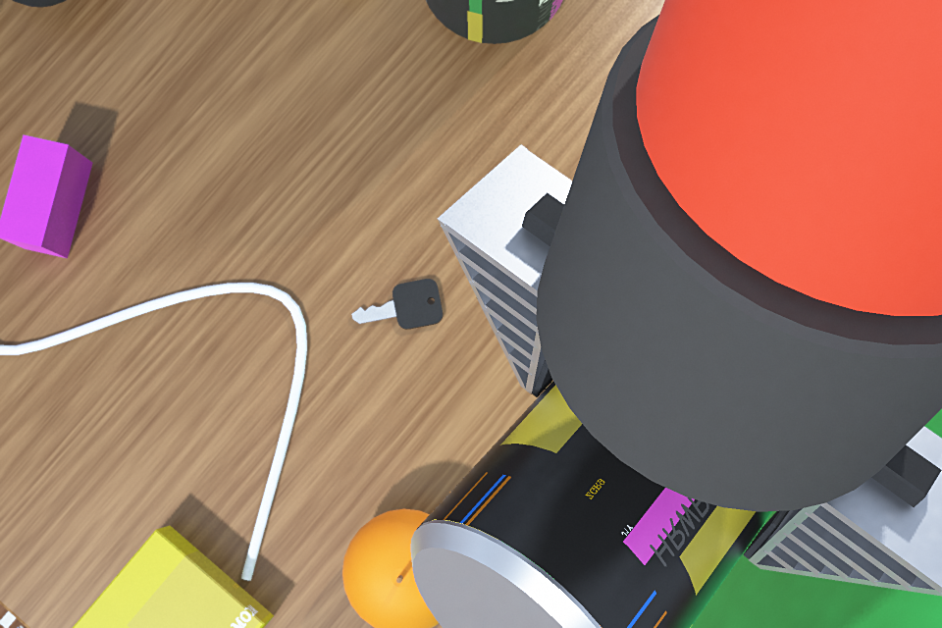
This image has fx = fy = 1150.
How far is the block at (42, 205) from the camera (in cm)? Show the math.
Real size ≈ 5.6 cm
Opposite edges: (31, 249), (59, 144)
Size in pixels = √((59 − 31)² + (249 − 144)²) = 109 px
Depth = focal length × real size / size in pixels = 1150 × 5.6 / 109 = 59.1 cm
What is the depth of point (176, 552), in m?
0.57
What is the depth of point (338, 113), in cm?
62.7
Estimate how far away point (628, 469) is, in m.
0.27
